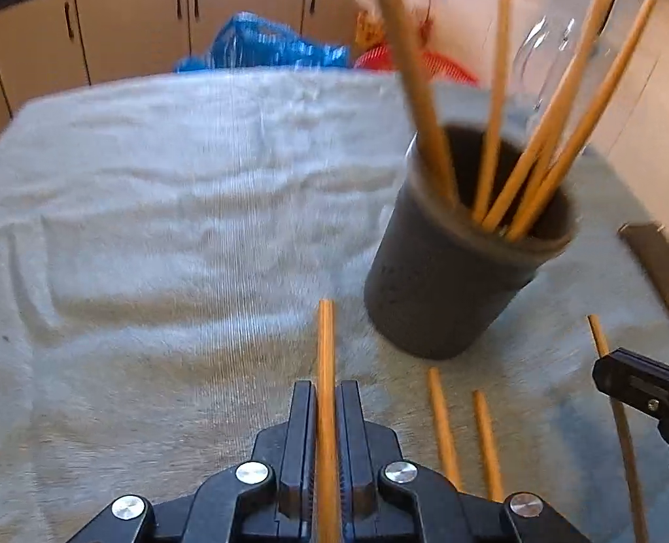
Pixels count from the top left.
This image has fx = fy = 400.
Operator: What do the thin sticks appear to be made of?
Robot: They appear to be made of wood or bamboo.
Operator: Determine whether the blue bag at pixel (259, 42) is positioned at a distance of less than 100 cm from the camera. Format: JSON
Robot: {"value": true}
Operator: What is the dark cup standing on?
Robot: A cloth-covered table
Operator: Taking the dark holder at pixel (455, 272) as the closer one, how much farther is the surface at (51, 289) in cm? Format: JSON
Robot: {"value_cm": 4.0}
Operator: quick q: the surface at (561, 369) under 40 cm from the cam? Format: JSON
Robot: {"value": true}
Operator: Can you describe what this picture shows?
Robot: A black gripper holds a thin wooden stick over a cloth-covered table, with a dark cup of similar sticks, a few loose sticks and part of another gripper nearby.
Operator: For my depth test, please say which of the surface at (183, 399) and the surface at (128, 106) is the farther object. Format: JSON
Robot: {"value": "surface at (128, 106)"}
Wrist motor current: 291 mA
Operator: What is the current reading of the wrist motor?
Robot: 291 mA
